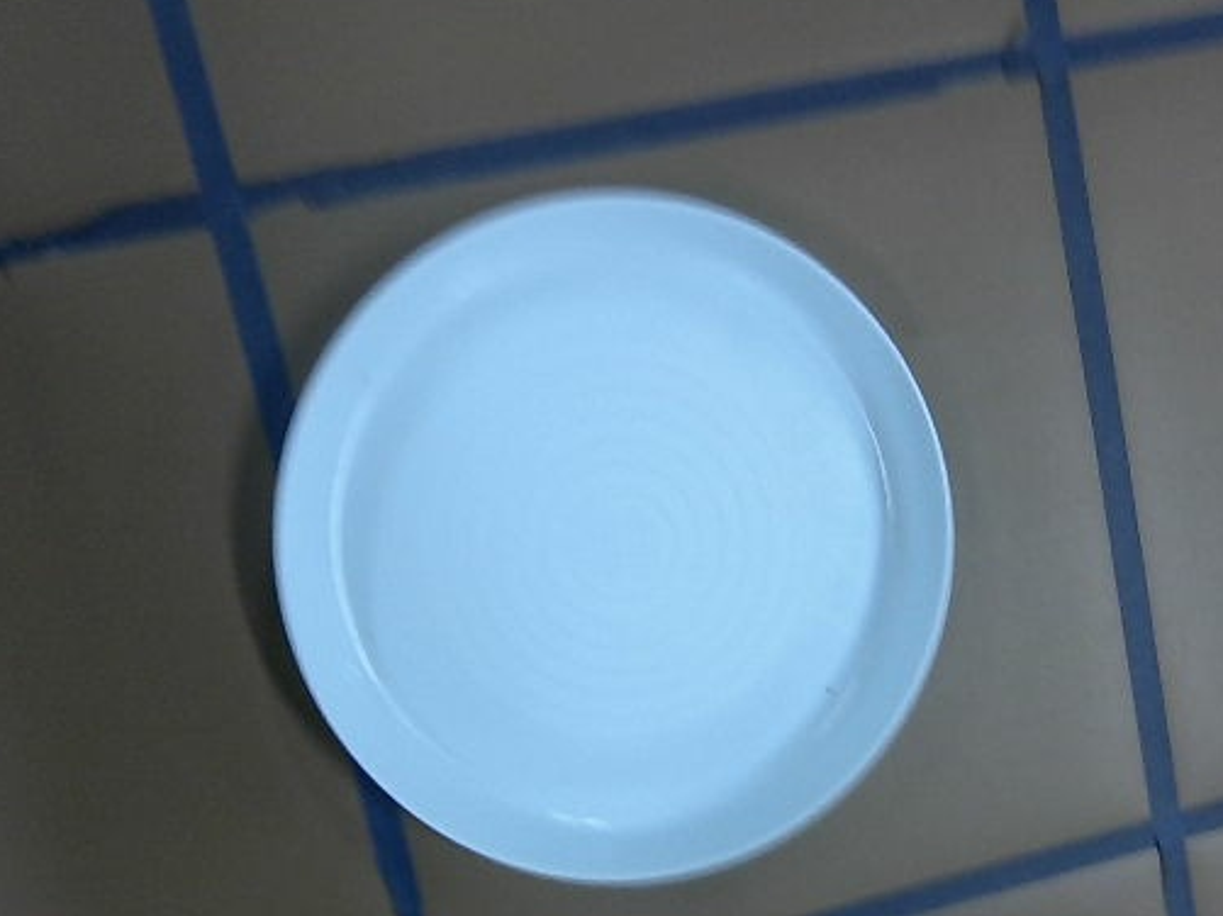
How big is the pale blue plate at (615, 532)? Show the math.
Actual size ≈ 19.9 cm
Opposite edges: (613, 191), (613, 885)
Size in pixels = 885 - 191 = 694 px
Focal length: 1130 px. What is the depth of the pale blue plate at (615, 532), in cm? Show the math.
Depth = focal length × actual size / size in pixels = 1130 × 19.9 / 694 = 32.4 cm
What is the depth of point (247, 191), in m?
0.305
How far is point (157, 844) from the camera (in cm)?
32.0
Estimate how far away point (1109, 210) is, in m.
0.342
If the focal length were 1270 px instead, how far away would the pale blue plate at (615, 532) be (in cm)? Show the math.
Depth = focal length × actual size / size in pixels = 1270 × 19.9 / 694 = 36.4 cm
